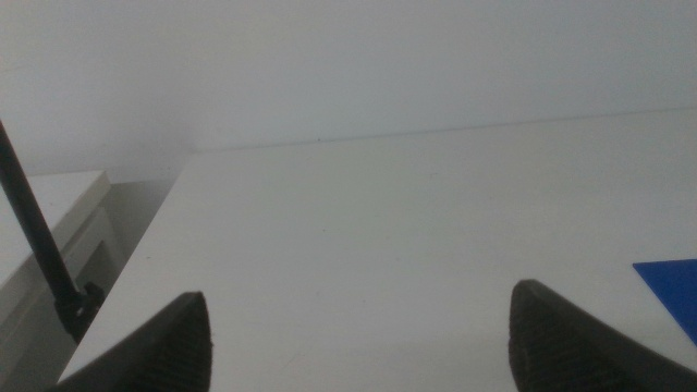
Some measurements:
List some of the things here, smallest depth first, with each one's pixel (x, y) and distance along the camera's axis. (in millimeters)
1. blue mat: [674, 283], 348 mm
2. black metal pole: [15, 185], 407 mm
3. white cabinet: [27, 290], 443 mm

